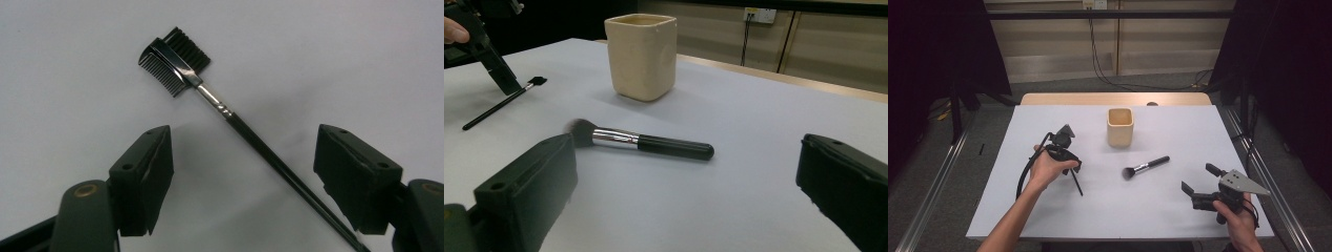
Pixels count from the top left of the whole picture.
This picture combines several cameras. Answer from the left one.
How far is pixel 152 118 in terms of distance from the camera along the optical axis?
0.11 m

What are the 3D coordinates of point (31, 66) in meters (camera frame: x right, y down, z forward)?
(-0.088, -0.027, 0.104)

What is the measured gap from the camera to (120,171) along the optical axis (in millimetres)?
61

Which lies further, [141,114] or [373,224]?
[141,114]

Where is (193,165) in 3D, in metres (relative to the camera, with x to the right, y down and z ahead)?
(-0.014, 0.020, 0.114)

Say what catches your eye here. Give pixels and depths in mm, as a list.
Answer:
- brow comb brush (220, 105): 112 mm
- worktop (79, 63): 106 mm

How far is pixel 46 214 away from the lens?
4.33 inches

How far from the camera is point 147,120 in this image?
0.11m

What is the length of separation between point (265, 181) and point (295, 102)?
4.4 cm

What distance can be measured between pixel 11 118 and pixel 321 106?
0.492 ft

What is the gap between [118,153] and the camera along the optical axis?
4.35 inches

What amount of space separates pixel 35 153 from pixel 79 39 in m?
0.06

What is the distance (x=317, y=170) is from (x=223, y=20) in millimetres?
81

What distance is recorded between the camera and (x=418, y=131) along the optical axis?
0.404ft

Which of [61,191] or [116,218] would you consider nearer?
[116,218]

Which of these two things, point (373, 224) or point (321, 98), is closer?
point (373, 224)

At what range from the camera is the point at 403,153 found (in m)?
0.12

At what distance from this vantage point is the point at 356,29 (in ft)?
0.38
